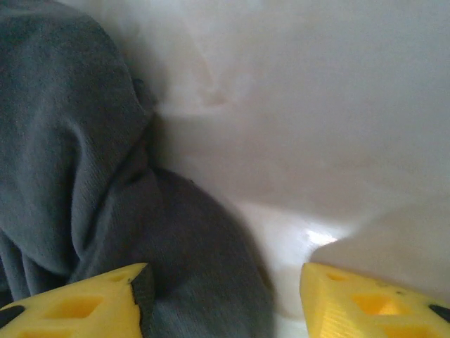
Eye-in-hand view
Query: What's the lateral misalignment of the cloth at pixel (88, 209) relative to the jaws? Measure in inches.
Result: 1.8 inches left
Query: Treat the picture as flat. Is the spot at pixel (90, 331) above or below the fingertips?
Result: below
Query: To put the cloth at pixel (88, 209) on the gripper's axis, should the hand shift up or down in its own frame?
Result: up
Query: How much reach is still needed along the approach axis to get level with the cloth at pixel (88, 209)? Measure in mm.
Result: 9 millimetres
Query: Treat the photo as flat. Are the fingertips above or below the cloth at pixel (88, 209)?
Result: below
